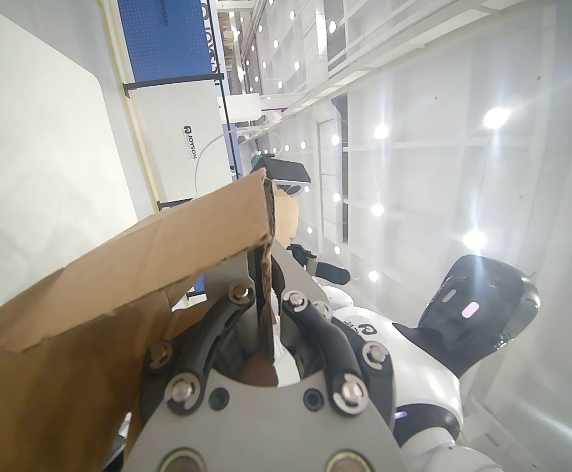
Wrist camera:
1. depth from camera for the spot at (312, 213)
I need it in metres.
~7.01 meters
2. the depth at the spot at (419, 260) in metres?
~4.52 meters
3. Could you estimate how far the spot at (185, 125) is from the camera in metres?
~2.72 meters
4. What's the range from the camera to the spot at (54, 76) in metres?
~0.35 meters
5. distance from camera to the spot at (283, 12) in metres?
~5.03 meters
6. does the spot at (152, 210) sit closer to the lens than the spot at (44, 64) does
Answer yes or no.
no
